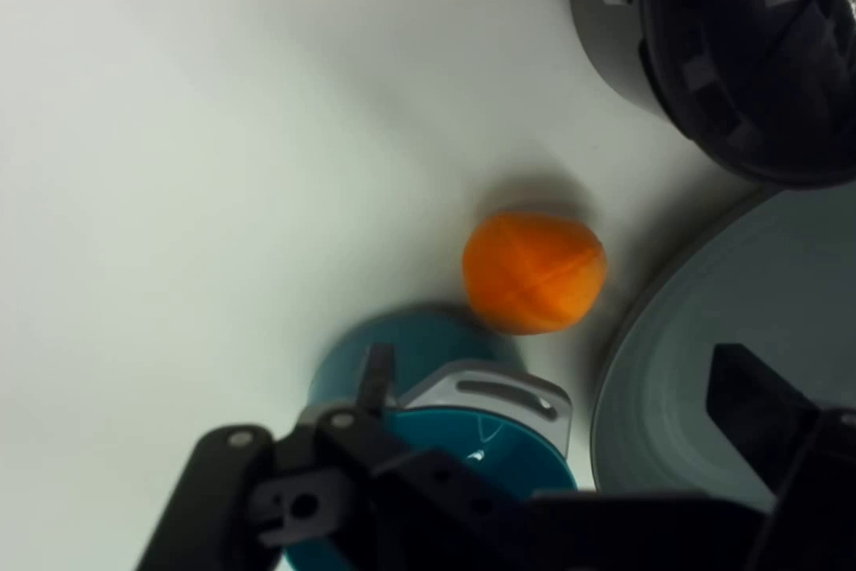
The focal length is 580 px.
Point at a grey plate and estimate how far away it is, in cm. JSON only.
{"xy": [810, 284], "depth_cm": 27.5}
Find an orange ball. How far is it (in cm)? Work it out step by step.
Position in the image: (535, 264)
Edges: (463, 273), (605, 273)
Size in pixels = 605 - 463 = 142 px
Physical size ≈ 5.8 cm
Depth = focal length × physical size / size in pixels = 580 × 5.8 / 142 = 23.7 cm
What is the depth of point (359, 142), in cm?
23.9
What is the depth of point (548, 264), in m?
0.228
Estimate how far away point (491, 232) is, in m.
0.240
